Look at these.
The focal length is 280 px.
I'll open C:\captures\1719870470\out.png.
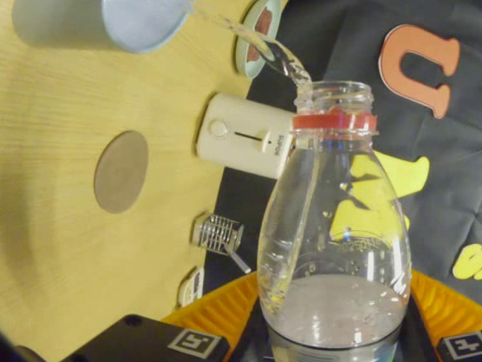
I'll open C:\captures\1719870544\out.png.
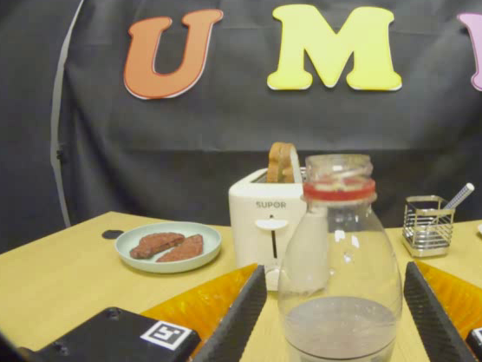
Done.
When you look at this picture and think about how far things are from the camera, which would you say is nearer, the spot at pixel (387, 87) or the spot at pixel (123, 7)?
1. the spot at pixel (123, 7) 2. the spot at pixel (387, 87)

2.

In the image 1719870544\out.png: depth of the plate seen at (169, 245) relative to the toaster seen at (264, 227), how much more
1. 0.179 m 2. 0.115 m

1.

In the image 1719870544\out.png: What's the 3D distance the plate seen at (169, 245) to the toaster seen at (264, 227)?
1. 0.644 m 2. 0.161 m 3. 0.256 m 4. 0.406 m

3.

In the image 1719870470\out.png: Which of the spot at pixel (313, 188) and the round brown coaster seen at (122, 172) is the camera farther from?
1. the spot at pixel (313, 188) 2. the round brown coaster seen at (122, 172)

2.

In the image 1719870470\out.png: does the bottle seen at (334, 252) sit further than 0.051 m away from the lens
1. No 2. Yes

2.

